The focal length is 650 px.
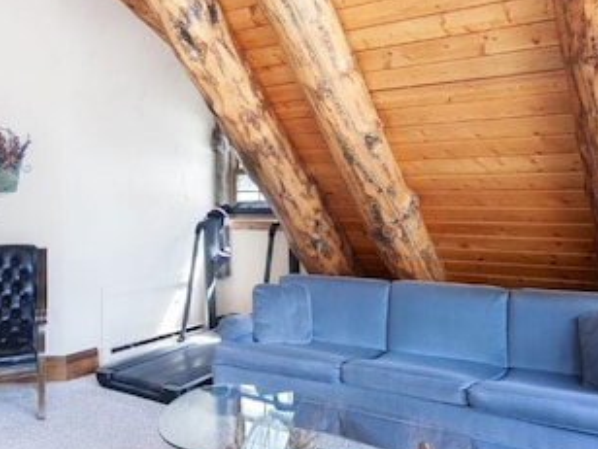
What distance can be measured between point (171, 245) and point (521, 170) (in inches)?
119

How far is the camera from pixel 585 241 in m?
3.93

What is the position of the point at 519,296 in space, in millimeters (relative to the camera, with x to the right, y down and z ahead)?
(1210, 398, 3879)

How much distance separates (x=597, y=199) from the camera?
3.32 metres

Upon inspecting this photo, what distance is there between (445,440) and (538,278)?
1.97 meters

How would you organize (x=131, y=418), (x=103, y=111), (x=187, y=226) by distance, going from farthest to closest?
(x=187, y=226) > (x=103, y=111) > (x=131, y=418)

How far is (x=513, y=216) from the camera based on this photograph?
12.9 feet

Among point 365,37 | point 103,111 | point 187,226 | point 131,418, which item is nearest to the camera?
point 365,37

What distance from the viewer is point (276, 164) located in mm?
4011

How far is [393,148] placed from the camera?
3.73 m

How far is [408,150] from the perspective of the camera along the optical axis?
146 inches

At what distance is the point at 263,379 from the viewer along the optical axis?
384 cm

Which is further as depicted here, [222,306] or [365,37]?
[222,306]

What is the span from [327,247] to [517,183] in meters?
1.35

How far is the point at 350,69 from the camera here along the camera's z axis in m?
3.26

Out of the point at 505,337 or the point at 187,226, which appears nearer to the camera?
the point at 505,337

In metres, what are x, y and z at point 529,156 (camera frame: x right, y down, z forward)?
(1.14, -0.35, 3.48)

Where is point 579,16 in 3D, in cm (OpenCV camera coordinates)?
(102, -77, 254)

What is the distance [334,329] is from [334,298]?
195 millimetres

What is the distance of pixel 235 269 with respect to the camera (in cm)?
628

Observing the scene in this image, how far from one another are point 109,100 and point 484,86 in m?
2.85

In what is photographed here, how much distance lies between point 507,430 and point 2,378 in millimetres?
2667

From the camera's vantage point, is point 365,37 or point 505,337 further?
point 505,337
